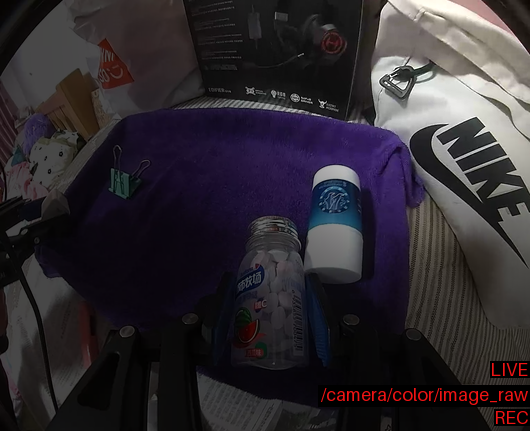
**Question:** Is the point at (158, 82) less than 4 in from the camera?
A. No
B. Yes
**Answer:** A

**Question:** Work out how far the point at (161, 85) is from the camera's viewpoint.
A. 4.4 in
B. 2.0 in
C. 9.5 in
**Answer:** C

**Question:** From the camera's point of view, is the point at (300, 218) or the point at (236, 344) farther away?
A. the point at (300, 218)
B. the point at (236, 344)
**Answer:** A

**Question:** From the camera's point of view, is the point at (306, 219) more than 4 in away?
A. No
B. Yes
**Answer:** B

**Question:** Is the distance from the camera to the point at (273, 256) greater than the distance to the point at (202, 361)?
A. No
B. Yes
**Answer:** B

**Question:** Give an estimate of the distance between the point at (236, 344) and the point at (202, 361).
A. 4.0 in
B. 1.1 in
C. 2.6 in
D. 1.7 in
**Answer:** B

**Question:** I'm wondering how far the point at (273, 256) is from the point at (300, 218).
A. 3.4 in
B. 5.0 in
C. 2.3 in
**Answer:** C

